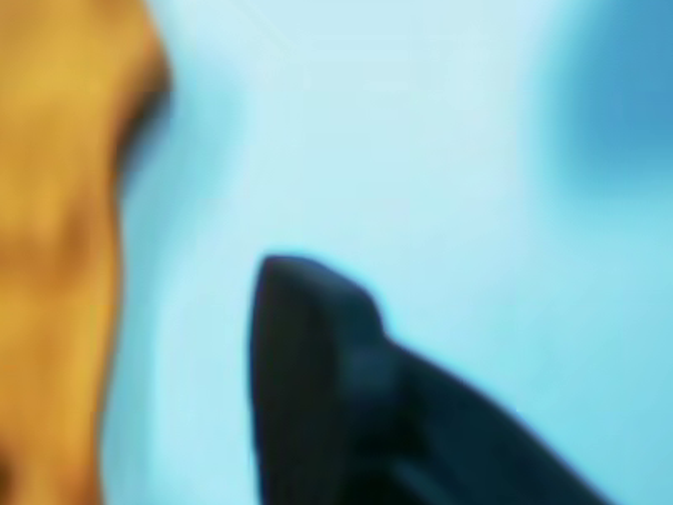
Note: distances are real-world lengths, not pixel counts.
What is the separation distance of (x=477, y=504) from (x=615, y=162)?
151 mm

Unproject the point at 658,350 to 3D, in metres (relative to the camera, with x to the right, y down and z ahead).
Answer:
(0.063, 0.021, 0.208)

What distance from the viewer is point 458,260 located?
0.211m

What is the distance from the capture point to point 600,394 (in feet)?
0.678

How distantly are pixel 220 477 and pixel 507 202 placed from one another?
0.085 m

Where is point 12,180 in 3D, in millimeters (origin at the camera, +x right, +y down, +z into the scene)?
(-78, -18, 214)

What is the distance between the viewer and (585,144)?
215mm

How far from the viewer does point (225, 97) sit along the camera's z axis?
0.714 ft

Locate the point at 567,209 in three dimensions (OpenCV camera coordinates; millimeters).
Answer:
(45, -8, 213)

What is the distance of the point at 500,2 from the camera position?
21.9cm

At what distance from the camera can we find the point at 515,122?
0.216 meters

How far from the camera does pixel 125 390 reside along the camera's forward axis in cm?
20.7

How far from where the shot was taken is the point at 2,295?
0.683ft

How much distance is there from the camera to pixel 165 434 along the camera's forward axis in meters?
0.205
